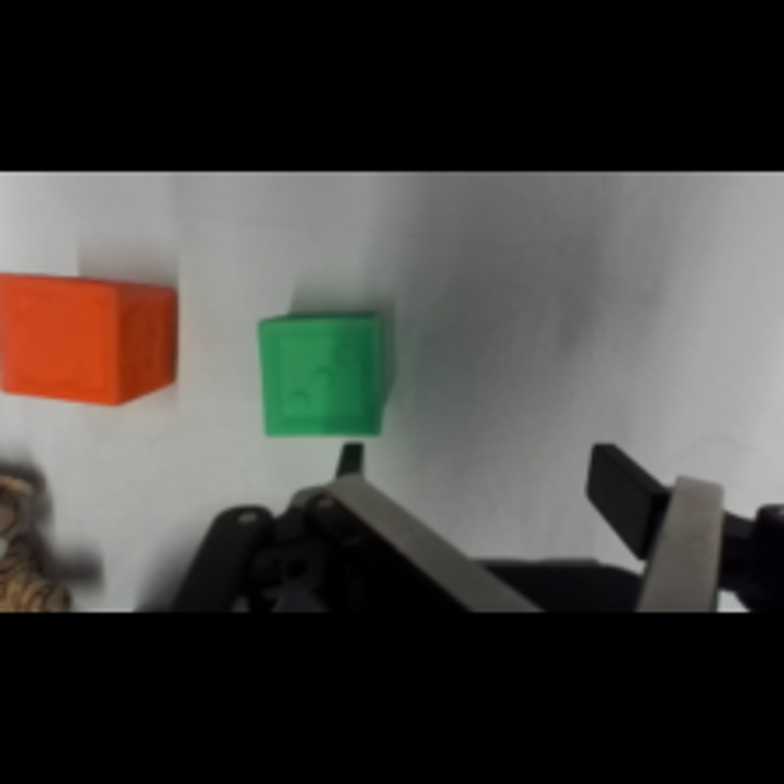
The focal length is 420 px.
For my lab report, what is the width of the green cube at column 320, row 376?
0.052 m
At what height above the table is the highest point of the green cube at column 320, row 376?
0.051 m
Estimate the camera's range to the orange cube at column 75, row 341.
0.185 m
